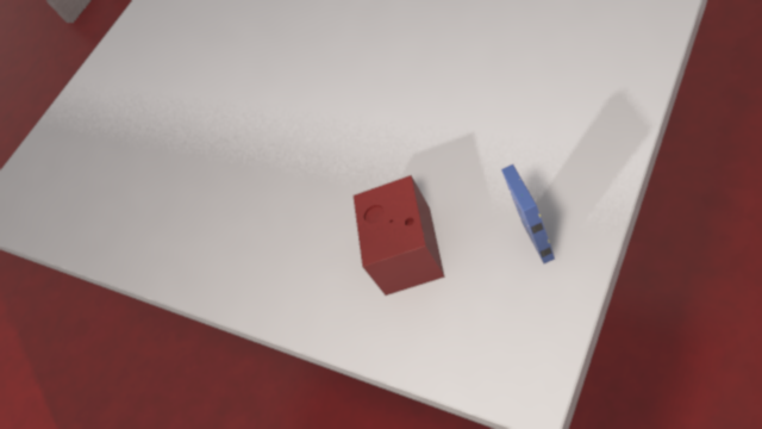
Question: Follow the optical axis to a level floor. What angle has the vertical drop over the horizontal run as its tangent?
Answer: 50°

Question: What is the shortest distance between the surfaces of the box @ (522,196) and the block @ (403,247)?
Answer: 109 mm

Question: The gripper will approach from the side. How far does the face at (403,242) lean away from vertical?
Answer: 90°

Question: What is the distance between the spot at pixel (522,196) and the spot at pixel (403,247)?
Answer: 154 mm

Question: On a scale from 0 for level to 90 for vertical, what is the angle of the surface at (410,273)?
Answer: 90°

